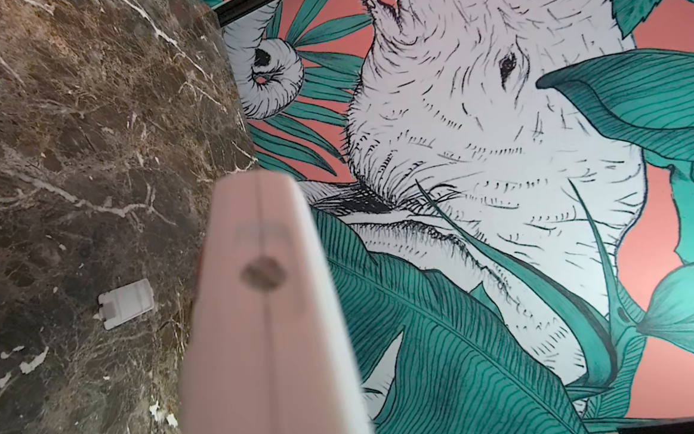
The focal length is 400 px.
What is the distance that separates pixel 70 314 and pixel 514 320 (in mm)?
726

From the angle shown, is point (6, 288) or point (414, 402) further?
point (414, 402)

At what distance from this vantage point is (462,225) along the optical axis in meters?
0.793

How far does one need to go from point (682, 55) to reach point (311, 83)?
58.5 cm

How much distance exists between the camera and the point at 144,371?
306 millimetres

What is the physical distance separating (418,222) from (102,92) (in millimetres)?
598

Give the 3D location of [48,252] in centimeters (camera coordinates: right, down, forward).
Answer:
(-20.1, 2.4, 23.7)

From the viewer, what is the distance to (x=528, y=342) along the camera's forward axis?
79.5 cm

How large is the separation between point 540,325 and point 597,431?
172 millimetres

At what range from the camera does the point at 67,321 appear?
0.242m

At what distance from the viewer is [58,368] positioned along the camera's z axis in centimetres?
22.7

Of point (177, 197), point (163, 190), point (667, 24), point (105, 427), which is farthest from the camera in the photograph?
point (667, 24)

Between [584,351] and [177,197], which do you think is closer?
[177,197]

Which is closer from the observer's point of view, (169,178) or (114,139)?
(114,139)

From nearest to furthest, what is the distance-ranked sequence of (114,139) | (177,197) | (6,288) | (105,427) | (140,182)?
1. (6,288)
2. (105,427)
3. (114,139)
4. (140,182)
5. (177,197)

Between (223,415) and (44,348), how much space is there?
24.2 centimetres

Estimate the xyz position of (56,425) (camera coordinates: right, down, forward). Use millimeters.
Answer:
(-63, 43, 79)

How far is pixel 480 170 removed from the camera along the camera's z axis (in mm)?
785

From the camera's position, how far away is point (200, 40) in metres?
0.618

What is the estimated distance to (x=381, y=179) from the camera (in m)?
0.806

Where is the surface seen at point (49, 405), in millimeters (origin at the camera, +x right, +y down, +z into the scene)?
(-61, 37, 75)

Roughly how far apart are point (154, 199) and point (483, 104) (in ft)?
2.010

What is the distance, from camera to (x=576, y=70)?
29.85 inches
